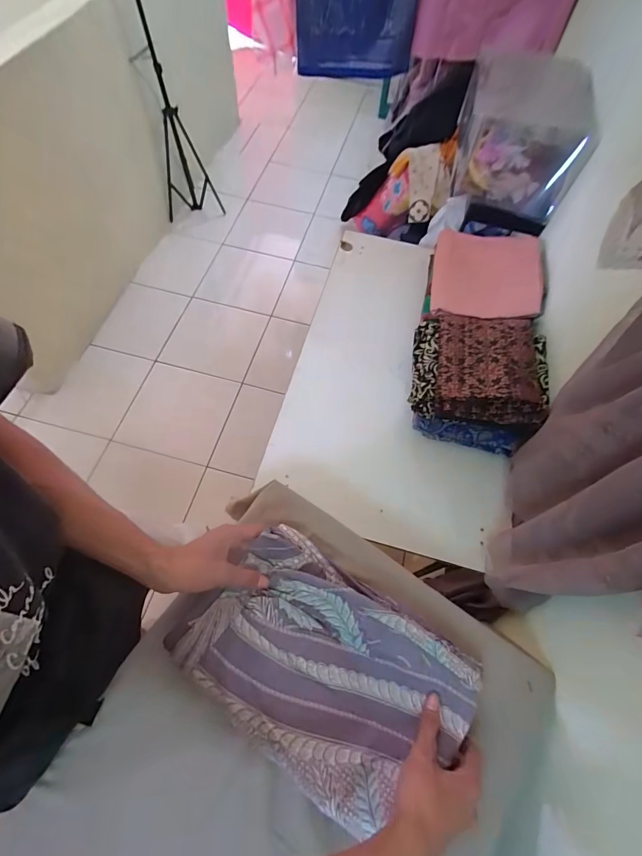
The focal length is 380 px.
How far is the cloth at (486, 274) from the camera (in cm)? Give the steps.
Opposite edges: (430, 275), (543, 275)
Actual size ≈ 27.1 cm
Size in the image = 543 − 430 = 113 px
Distance from the camera = focal length × actual size / size in the image = 380 × 27.1 / 113 = 91.1 cm
